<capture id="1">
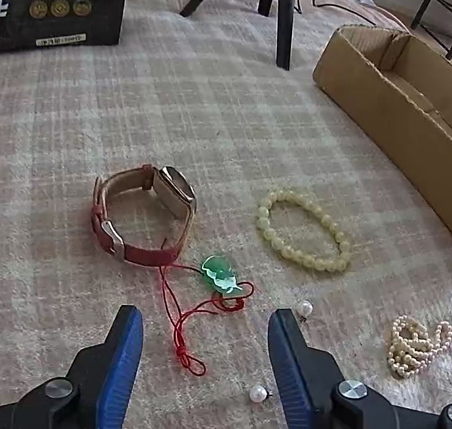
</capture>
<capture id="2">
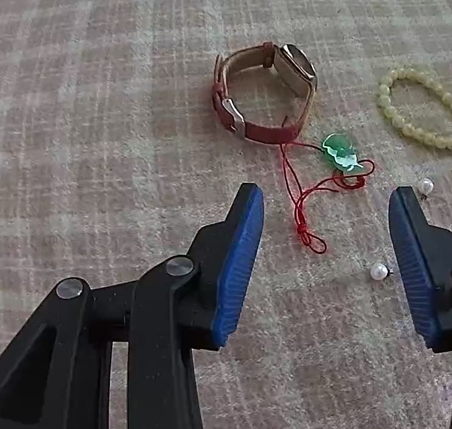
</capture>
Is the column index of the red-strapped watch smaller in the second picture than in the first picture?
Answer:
no
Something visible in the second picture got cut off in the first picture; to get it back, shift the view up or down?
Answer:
down
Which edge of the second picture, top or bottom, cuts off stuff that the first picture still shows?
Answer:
top
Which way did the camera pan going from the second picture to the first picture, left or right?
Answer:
right
